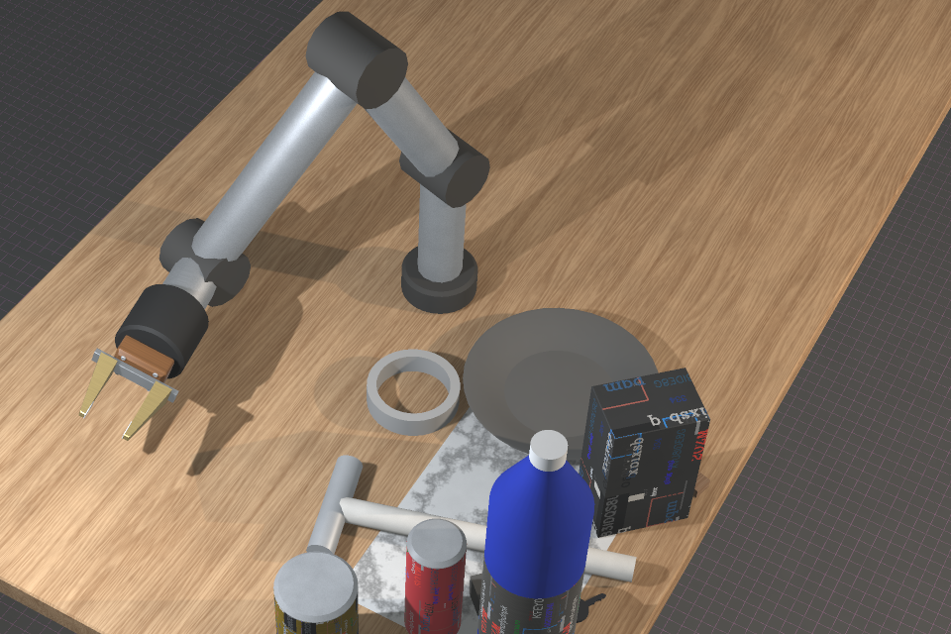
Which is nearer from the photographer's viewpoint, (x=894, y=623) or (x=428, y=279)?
(x=428, y=279)

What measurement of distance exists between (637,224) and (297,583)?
2.211ft

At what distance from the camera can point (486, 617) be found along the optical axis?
5.220 feet

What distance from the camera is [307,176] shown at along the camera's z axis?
2080mm

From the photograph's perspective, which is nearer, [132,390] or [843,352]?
[132,390]

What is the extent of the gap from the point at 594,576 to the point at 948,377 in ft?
4.68

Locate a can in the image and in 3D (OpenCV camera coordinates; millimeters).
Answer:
(434,578), at (-36, 229, 1585)

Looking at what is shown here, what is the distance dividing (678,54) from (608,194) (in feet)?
0.90

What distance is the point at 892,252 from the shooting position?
3174 millimetres

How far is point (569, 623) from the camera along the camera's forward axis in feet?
5.20

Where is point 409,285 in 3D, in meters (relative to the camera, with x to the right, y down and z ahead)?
(-0.071, -0.033, 1.932)

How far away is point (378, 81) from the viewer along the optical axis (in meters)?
1.61

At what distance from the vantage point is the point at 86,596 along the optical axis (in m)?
1.69

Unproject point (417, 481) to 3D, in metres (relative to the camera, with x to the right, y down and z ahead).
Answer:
(-0.058, 0.164, 1.796)

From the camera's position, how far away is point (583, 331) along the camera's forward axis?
1.92 m

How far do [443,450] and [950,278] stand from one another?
1.58m

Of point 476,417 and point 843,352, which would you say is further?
point 843,352

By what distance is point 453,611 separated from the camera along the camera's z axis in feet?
5.37
